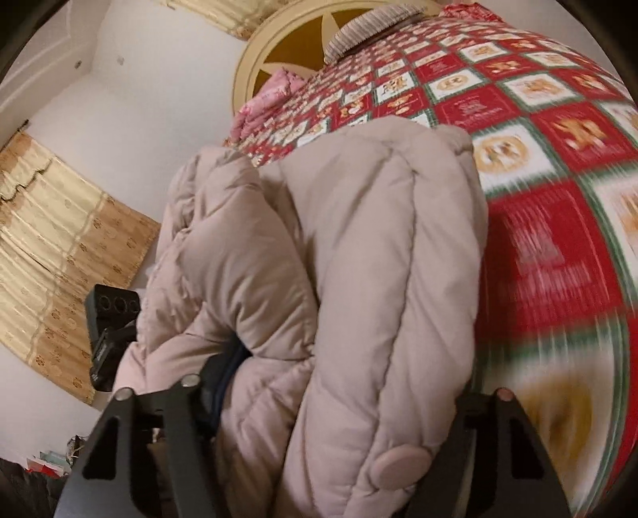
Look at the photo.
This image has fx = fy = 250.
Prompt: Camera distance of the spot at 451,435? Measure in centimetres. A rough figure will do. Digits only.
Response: 5

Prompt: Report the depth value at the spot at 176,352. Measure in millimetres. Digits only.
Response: 92

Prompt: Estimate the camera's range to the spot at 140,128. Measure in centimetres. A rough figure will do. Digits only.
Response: 139

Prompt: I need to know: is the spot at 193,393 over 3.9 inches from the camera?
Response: no

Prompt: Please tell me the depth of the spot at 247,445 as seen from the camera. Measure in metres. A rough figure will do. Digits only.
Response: 0.06

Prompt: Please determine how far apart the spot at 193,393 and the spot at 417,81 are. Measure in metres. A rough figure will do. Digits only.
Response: 0.45

